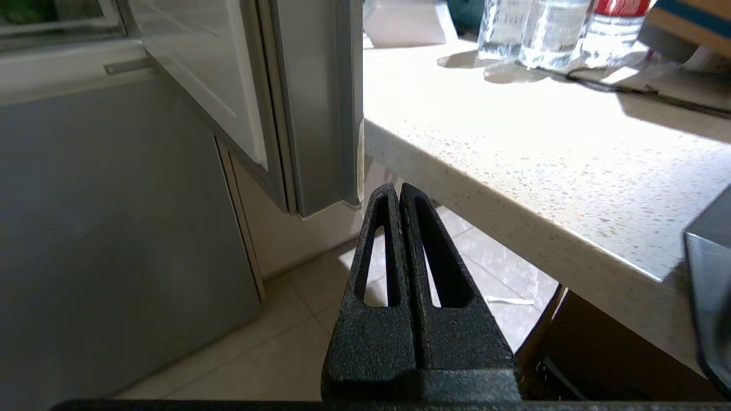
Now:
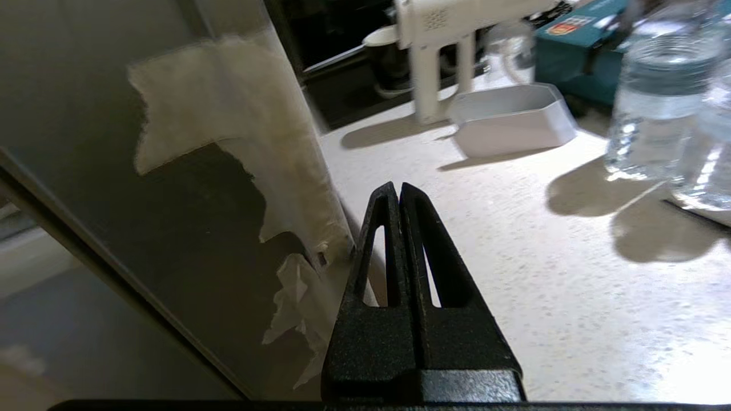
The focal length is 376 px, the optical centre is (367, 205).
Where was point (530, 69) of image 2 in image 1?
out of view
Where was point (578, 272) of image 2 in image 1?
[461, 88]
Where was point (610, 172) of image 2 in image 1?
[481, 54]
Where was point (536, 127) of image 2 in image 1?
[429, 22]
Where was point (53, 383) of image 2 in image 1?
out of view
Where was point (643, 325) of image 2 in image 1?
[504, 104]
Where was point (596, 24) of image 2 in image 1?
out of view
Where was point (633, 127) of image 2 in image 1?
[495, 8]
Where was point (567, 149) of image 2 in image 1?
[452, 46]
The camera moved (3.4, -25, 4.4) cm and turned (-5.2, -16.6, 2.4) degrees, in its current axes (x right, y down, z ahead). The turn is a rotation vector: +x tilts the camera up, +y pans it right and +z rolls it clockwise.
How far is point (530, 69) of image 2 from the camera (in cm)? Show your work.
Same point in image 1: out of view, so can't triangulate
Depth ≈ 55.9 cm
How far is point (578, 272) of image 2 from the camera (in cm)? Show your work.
Same point in image 1: (461, 88)
Lens distortion: small
With the camera's turn undone = (461, 88) rotated by (5.2, 16.6, -2.4) degrees = (589, 24)
Shift in y = 24 - 272 = -248 px
Pixels from centre = 24 - 205 = -181 px
Depth = (focal length × move down - pixels from centre × move ahead) / shift = (376 × (-25) - (-181) × 4.4) / (-248) = (-9400 - (-796.4)) / (-248) = -8603.6 / (-248) = 34.7 cm
